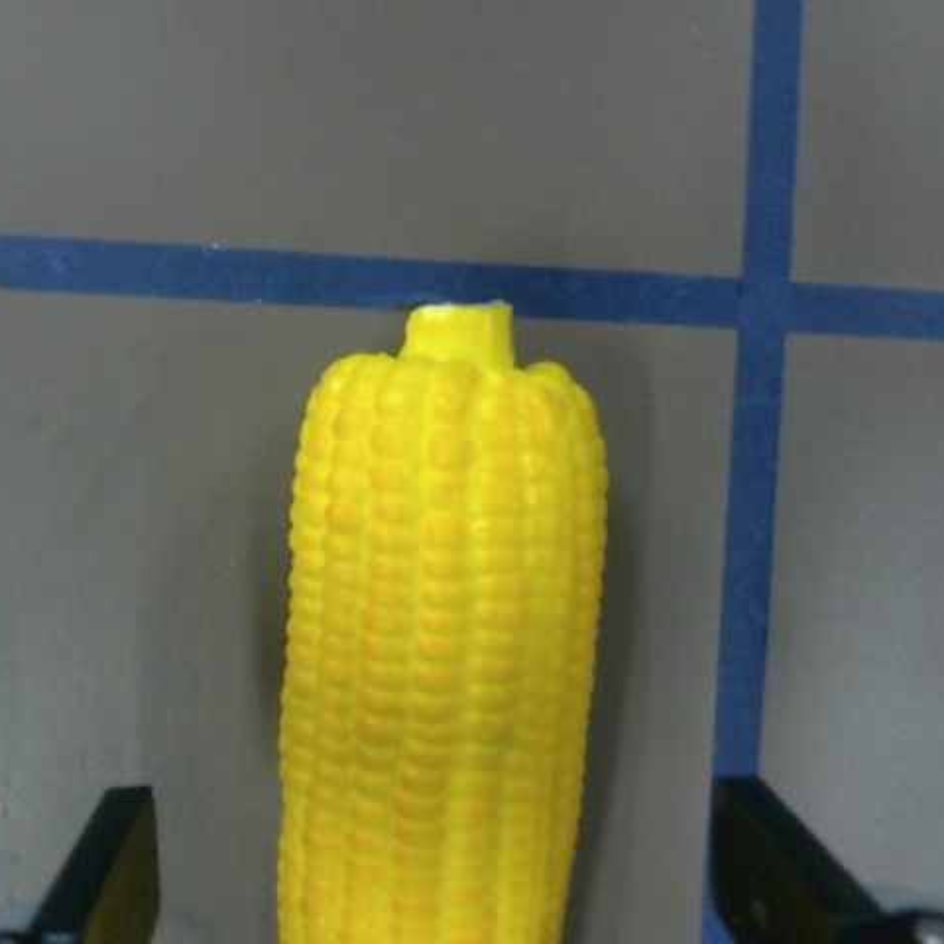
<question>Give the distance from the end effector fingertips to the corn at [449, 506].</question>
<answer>About 0.060 meters</answer>
